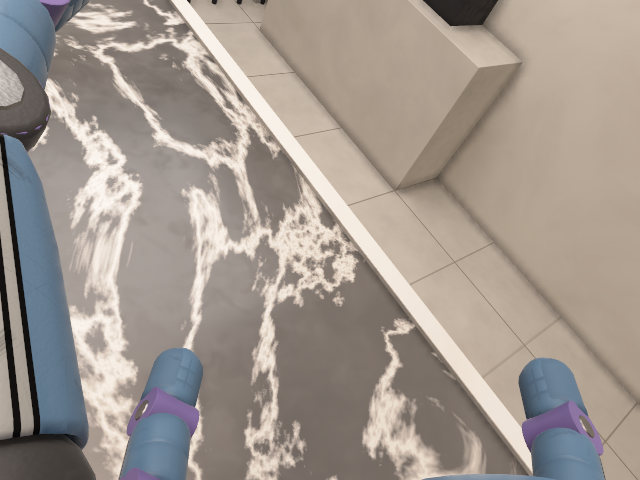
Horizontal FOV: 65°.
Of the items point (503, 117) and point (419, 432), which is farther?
point (503, 117)

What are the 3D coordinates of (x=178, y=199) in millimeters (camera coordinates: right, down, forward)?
(-150, -43, 536)

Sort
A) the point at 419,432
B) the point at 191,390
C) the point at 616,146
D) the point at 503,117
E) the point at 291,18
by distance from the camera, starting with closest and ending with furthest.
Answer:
the point at 191,390
the point at 419,432
the point at 616,146
the point at 503,117
the point at 291,18

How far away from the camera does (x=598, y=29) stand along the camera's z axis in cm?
146.3

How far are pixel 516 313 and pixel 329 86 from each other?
1.11 m

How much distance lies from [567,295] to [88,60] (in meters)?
1.67

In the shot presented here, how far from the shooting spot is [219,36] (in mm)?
2112

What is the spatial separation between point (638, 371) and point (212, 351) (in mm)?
1680

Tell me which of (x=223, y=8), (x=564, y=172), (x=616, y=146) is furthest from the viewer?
(x=223, y=8)

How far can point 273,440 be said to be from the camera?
0.42 metres

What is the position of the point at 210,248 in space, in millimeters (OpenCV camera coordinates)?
(-111, 9, 513)

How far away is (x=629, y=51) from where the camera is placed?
1.42 m

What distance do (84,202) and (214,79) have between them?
277 millimetres

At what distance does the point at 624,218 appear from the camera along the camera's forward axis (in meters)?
1.55

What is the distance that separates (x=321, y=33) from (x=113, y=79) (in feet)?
4.95

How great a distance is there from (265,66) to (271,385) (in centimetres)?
186.6

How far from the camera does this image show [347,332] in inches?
20.08

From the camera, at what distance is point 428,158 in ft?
6.04

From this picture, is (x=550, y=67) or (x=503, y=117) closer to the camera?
(x=550, y=67)

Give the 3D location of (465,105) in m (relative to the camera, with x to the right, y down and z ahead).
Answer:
(0.478, -0.442, 1.663)

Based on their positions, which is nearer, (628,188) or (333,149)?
(628,188)

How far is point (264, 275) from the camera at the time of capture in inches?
20.32

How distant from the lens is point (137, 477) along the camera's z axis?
0.15 m
